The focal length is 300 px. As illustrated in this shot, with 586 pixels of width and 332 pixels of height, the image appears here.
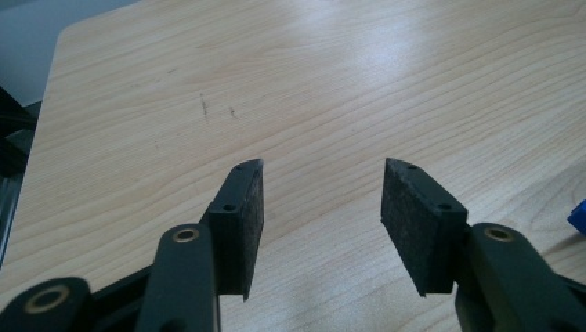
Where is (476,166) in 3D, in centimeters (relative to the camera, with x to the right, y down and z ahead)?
(10.7, 0.0, 17.5)

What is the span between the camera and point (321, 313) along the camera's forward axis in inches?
5.56

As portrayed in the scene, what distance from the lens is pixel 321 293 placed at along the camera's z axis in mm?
147

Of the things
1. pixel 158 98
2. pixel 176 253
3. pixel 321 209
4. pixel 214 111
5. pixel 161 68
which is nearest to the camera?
pixel 176 253

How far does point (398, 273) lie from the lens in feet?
0.481

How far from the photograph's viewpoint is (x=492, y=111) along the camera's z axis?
0.648 feet

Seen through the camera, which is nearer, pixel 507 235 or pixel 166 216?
pixel 507 235

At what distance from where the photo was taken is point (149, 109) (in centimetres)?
25.9

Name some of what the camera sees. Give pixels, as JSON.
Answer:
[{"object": "blue stapler", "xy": [579, 215]}]

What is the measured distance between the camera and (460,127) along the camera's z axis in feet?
0.636

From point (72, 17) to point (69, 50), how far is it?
3.091 feet

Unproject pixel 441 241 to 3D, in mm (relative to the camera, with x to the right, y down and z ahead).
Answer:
(36, 18, 73)

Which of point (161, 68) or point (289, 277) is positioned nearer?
point (289, 277)

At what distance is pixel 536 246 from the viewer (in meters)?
0.143

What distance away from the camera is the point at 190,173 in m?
0.208

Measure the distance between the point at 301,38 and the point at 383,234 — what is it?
21.0 cm

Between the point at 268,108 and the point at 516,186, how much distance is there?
0.553ft

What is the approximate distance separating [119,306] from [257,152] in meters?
0.151
